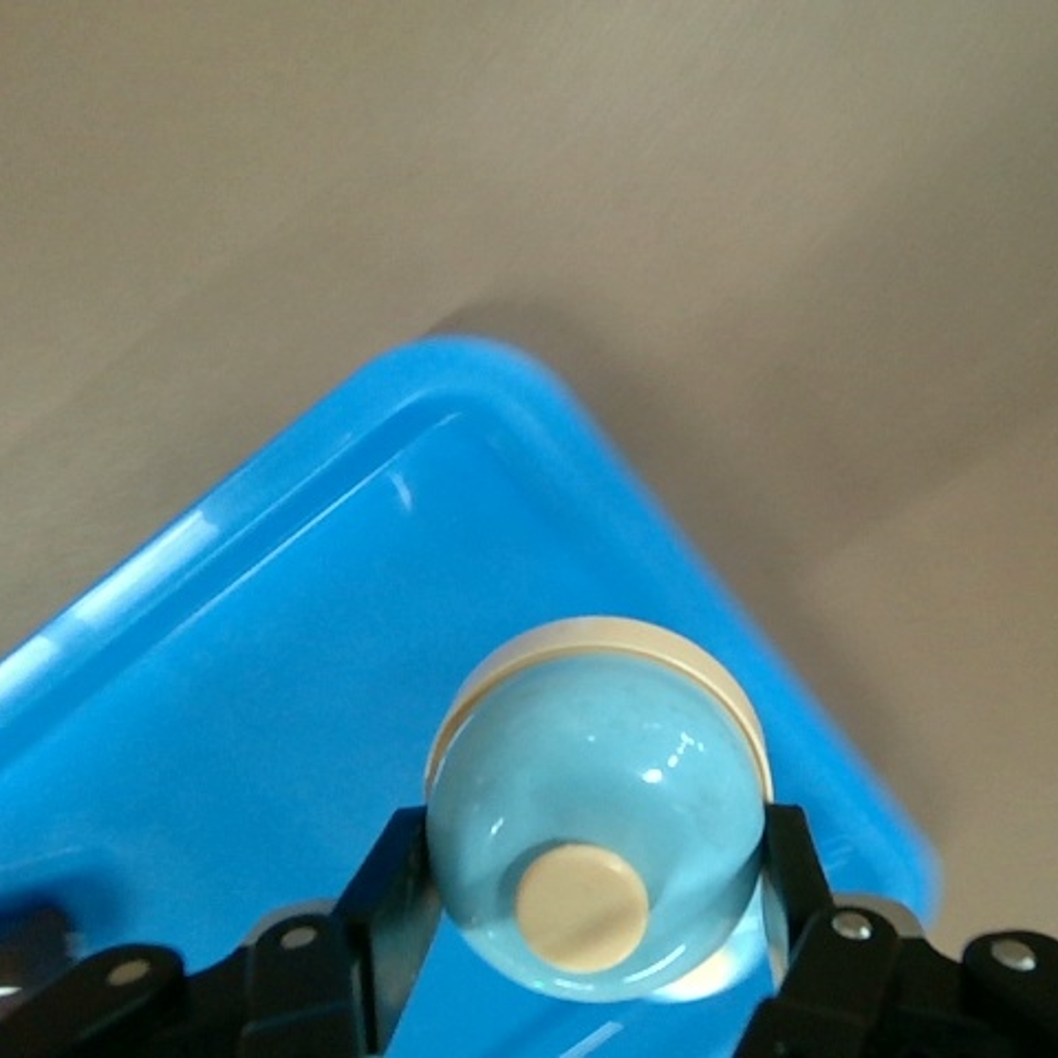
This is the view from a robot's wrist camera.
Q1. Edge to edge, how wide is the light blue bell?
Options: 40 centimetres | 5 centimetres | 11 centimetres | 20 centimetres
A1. 5 centimetres

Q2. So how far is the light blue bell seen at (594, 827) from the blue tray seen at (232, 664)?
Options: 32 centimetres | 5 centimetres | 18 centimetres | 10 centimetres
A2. 18 centimetres

